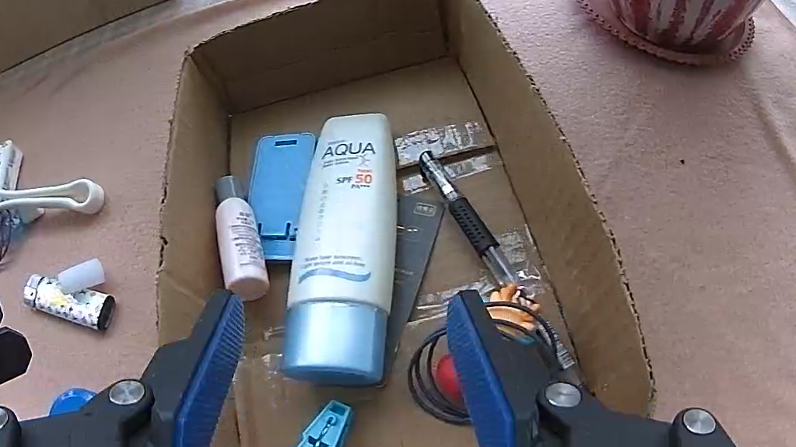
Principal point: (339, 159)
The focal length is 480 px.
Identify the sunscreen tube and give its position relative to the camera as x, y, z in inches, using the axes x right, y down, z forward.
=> (0.1, 0.8, 8.4)
